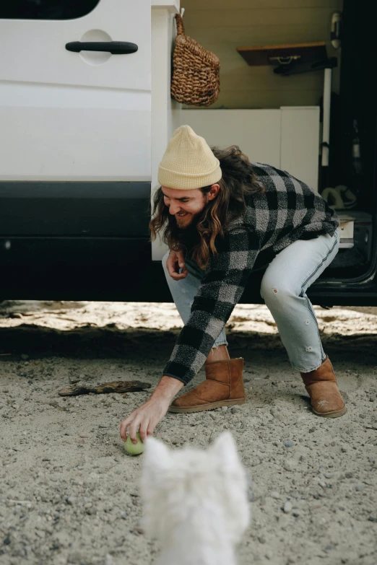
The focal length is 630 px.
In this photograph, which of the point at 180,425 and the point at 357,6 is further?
the point at 357,6

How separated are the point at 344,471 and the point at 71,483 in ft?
2.98

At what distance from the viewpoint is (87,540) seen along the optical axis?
1.68 meters

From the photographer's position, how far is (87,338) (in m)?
3.98

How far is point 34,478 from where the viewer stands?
6.68 feet

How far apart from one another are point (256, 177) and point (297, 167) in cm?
282

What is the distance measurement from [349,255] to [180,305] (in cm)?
87

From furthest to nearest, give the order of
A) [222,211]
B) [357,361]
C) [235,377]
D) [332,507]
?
1. [357,361]
2. [235,377]
3. [222,211]
4. [332,507]

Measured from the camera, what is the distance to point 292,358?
2627 millimetres

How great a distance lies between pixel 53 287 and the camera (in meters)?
2.89

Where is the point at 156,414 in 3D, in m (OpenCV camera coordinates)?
(-0.10, 0.41, 1.97)

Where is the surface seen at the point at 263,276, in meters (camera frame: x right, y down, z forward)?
(0.31, -0.02, 2.60)

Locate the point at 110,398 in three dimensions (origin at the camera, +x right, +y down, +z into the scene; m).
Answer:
(-0.35, 0.52, 2.82)

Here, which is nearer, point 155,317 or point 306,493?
point 306,493

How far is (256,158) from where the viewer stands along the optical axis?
17.0 ft

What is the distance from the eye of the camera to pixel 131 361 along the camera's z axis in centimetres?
342

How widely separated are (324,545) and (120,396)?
53.5 inches

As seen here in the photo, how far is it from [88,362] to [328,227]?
146 cm

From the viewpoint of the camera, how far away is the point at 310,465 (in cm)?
217

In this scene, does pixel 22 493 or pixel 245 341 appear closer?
pixel 22 493

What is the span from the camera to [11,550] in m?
1.63

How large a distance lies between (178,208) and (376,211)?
1054 mm

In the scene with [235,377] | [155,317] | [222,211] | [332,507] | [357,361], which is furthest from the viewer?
[155,317]
